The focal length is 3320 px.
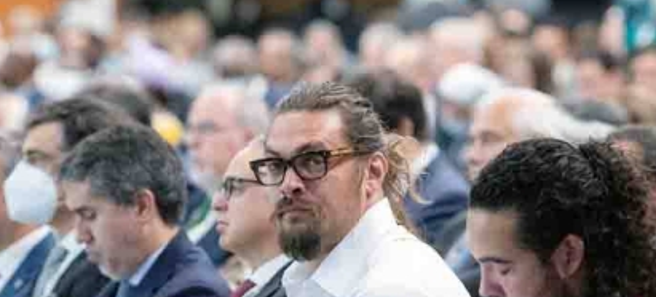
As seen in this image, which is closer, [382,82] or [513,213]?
[513,213]

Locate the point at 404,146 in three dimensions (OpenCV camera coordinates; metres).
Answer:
(0.15, 0.00, 6.53)

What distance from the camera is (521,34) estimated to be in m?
18.8

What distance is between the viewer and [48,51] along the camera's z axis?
23.9 m

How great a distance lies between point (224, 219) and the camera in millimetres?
7637

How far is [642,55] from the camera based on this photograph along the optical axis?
1621 centimetres

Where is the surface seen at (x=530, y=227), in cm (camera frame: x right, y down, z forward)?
(32, 13, 527)

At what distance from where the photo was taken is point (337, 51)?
25.2 m

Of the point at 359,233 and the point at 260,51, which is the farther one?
the point at 260,51

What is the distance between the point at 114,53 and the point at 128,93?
1081 cm

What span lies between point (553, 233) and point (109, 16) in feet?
71.6

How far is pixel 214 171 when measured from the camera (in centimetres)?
1098

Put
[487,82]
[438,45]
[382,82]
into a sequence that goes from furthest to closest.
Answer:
[438,45] > [487,82] > [382,82]

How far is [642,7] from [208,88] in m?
7.34

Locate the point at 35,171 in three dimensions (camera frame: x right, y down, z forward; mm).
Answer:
(-802, 64, 9116)

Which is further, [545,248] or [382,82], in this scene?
[382,82]

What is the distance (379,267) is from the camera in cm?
601

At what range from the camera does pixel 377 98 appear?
10209 mm

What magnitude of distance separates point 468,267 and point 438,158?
1.60 metres

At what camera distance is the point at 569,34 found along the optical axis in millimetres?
29158

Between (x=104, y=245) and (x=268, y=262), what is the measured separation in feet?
2.53

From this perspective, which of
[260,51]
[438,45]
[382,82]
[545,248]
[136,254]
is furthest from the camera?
[260,51]

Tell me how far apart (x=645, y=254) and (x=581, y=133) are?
398 centimetres
